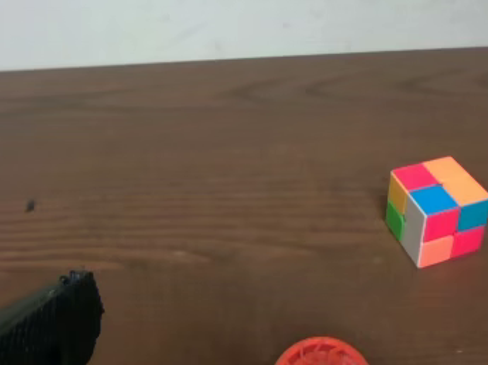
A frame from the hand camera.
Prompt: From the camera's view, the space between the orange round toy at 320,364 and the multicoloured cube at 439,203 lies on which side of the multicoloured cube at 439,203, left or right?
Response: Left

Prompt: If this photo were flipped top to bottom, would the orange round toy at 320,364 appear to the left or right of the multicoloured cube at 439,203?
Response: Left

